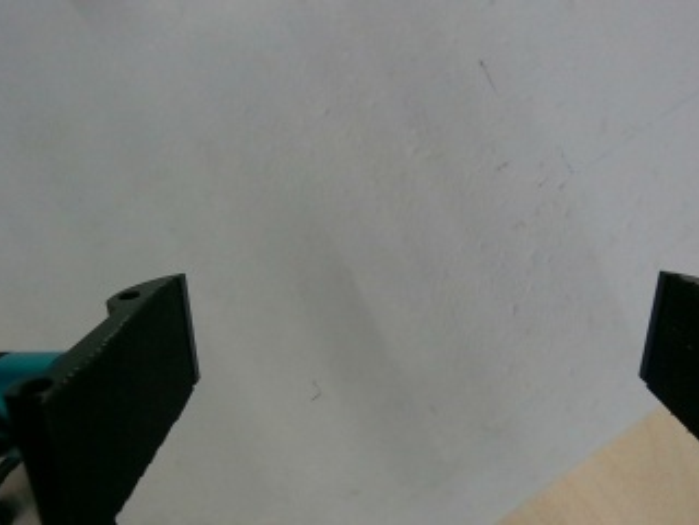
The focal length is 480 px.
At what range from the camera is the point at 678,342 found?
0.086 metres

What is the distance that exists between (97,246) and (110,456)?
14.1cm

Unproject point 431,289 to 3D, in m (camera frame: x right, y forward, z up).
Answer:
(0.036, 0.208, -0.012)

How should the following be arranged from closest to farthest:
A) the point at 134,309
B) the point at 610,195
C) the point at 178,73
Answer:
the point at 134,309
the point at 178,73
the point at 610,195

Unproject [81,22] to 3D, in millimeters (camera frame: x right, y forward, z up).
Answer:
(-102, 184, 92)

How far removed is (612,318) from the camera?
21.9cm

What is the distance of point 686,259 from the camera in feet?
0.726

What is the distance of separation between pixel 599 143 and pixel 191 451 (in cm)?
22.5

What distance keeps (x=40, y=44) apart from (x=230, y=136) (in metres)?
0.077

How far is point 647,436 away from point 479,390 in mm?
94

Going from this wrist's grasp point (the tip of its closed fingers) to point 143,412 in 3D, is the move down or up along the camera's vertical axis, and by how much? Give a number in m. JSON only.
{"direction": "down", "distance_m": 0.019}

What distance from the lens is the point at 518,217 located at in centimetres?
21.0

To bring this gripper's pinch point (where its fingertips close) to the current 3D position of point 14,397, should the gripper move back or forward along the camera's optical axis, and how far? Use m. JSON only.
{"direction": "back", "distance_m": 0.054}

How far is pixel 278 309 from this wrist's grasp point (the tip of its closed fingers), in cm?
10.0

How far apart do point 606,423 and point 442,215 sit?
12.9 centimetres

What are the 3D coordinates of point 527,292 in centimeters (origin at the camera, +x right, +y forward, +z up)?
(8.1, 21.3, -1.3)

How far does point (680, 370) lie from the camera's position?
0.279ft

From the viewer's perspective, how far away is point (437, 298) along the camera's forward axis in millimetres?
209

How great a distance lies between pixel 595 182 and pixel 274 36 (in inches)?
6.08

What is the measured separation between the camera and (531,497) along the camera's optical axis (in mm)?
222

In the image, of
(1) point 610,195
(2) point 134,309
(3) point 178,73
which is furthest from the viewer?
(1) point 610,195

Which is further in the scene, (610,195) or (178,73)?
(610,195)

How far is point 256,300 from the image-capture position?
0.200 metres

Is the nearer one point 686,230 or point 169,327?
point 169,327

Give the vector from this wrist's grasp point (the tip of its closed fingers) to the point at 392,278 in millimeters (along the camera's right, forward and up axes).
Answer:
(6, 94, -1)

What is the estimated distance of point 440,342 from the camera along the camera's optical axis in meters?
0.210

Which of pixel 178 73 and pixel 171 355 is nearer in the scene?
pixel 171 355
